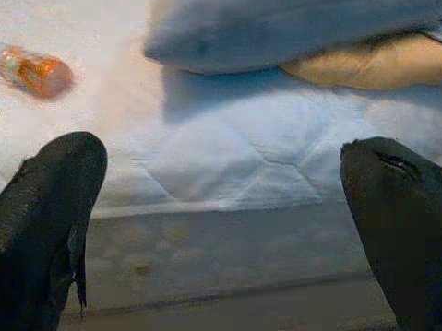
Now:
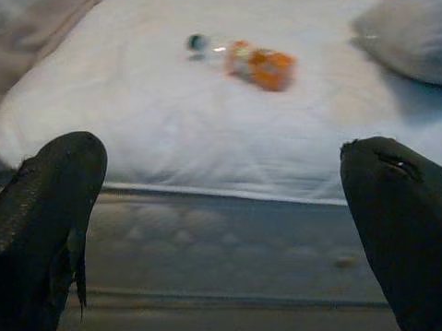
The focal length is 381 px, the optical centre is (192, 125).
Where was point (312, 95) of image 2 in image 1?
[84, 99]
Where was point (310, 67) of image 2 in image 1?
[100, 66]
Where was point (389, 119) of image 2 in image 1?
[152, 118]
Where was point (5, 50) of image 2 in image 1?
out of view
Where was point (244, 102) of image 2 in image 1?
[9, 117]
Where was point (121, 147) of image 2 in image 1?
out of view
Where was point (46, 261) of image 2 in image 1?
on the gripper
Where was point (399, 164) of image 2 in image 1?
on the gripper
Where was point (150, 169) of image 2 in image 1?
out of view
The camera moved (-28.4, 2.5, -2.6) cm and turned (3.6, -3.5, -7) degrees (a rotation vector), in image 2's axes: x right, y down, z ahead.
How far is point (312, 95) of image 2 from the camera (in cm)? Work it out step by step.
Same point in image 1: (84, 99)
Lens distortion: small
With the camera's turn undone = (84, 99) rotated by (-3.6, 3.5, 7) degrees = (111, 112)
Shift in x = 111 - 312 = -201 px
Pixels from centre = 111 - 192 = -81 px
Depth = (focal length · move right - pixels from centre · move ahead) / shift = (381 · (-28.4) - (-81) · (-2.6)) / (-201) = (-10820.4 - 210.6) / (-201) = -11031 / (-201) = 54.9 cm
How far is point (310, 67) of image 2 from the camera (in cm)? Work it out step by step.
Same point in image 1: (100, 66)
Lens distortion: small
With the camera's turn undone = (100, 66) rotated by (-3.6, 3.5, 7) degrees = (131, 82)
Shift in x = 131 - 310 = -179 px
Pixels from centre = 131 - 192 = -61 px
Depth = (focal length · move right - pixels from centre · move ahead) / shift = (381 · (-28.4) - (-61) · (-2.6)) / (-179) = (-10820.4 - 158.6) / (-179) = -10979 / (-179) = 61.3 cm
